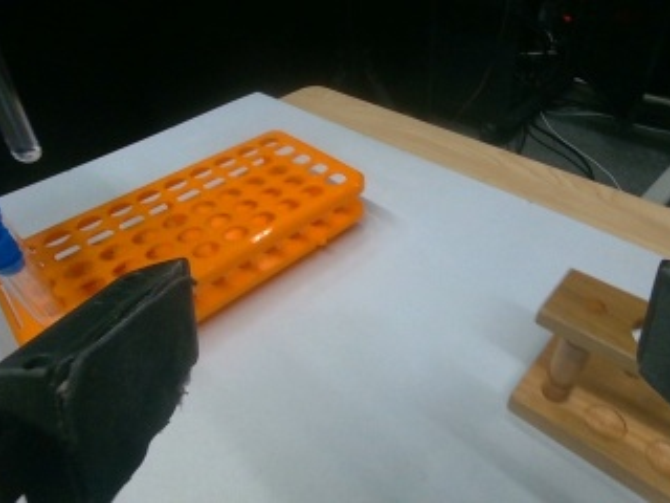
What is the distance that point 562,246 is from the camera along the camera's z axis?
13.40 inches

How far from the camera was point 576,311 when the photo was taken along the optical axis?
0.188 meters

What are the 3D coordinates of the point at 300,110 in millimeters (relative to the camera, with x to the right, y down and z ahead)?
(-41, -175, 567)

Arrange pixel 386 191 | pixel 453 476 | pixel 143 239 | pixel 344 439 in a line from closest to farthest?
pixel 453 476 → pixel 344 439 → pixel 143 239 → pixel 386 191

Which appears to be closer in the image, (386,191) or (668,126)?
(386,191)

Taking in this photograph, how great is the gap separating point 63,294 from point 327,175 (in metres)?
0.194

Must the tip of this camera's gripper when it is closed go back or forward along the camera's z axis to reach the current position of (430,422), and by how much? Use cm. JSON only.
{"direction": "forward", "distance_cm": 13.6}

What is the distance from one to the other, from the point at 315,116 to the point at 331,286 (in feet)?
0.939

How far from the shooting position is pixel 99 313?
0.228ft

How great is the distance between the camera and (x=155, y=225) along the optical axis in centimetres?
32.9

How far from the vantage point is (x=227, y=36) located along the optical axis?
4.281ft

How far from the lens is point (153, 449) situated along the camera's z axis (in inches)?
10.09

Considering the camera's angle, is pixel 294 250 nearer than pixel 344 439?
No

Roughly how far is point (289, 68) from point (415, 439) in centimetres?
146.1

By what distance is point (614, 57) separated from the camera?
5.043 ft

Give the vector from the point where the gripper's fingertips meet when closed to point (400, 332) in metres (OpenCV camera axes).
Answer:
(0.026, 0.047, 0.185)

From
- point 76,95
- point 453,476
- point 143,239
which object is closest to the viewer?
point 453,476

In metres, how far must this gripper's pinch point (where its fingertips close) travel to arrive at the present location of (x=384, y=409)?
0.168

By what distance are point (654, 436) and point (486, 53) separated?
142.9 centimetres

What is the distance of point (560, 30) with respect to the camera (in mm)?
1756

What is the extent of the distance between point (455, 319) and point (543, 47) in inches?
68.67

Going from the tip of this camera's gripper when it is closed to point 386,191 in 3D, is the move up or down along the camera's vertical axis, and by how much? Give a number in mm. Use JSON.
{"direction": "up", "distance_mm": 61}

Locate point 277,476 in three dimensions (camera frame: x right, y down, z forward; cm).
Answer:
(-2.9, 11.6, 23.7)

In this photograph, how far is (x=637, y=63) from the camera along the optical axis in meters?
1.371

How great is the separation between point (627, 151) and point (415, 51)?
34.27 inches

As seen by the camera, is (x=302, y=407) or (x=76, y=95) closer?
(x=302, y=407)

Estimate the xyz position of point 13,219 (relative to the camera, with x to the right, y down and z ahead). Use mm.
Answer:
(-294, -30, 439)
